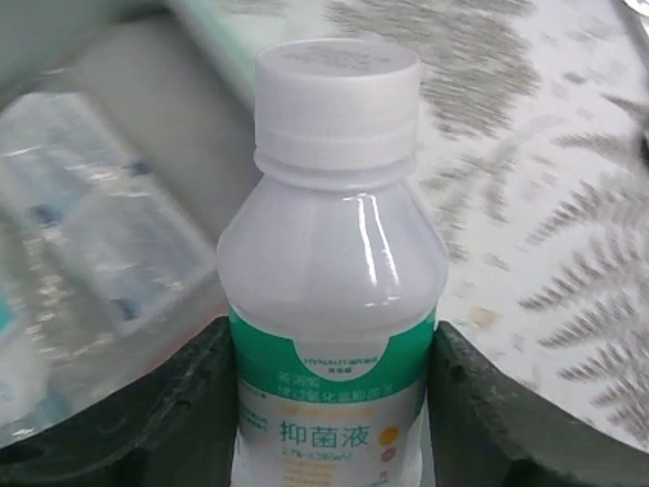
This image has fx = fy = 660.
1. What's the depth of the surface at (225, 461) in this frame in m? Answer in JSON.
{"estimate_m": 0.121}
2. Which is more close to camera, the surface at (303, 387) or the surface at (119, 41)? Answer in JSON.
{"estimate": "surface at (303, 387)"}
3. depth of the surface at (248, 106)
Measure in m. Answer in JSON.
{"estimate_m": 0.274}
